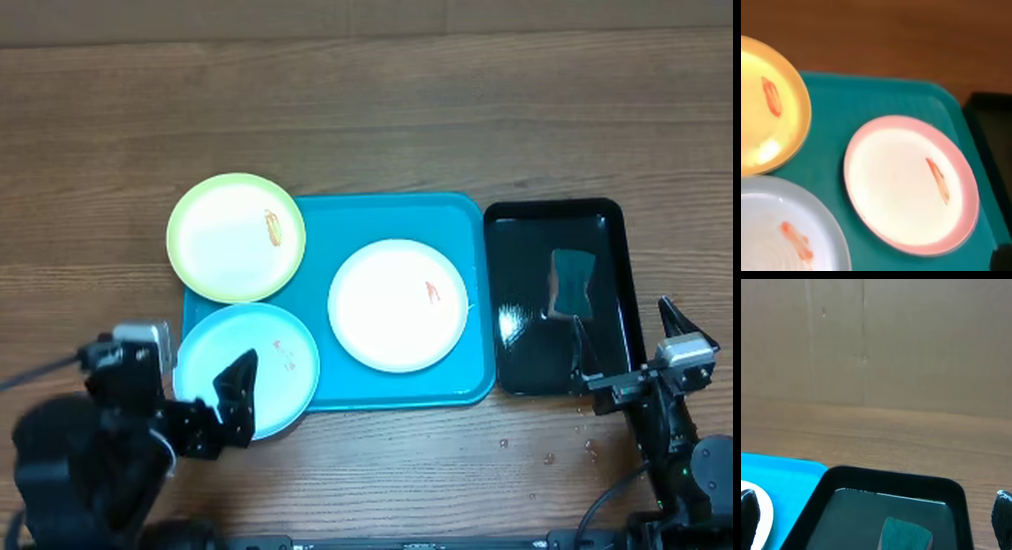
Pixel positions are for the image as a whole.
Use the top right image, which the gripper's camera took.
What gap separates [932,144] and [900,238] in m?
0.150

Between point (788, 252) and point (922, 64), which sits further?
point (922, 64)

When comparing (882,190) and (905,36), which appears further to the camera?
(905,36)

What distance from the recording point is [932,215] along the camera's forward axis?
16.13 inches

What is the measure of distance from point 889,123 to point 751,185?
0.205 metres

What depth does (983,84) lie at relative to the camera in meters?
0.602

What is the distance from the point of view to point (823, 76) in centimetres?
44.7

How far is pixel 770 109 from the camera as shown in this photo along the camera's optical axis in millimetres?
385

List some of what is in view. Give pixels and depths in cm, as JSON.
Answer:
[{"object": "blue plate", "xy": [752, 256], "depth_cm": 29.6}]

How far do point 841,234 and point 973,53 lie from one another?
18.36 inches

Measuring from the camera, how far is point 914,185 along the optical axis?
422 millimetres

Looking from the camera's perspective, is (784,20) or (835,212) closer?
(835,212)

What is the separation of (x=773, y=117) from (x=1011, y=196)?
356 mm

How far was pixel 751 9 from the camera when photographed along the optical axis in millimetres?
477

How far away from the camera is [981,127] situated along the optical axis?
1.586ft

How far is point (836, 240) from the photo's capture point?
325mm

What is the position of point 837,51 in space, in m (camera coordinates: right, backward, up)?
(-0.063, -0.503, 0.135)

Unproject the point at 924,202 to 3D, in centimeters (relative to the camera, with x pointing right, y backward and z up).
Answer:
(6.1, -41.4, -8.7)
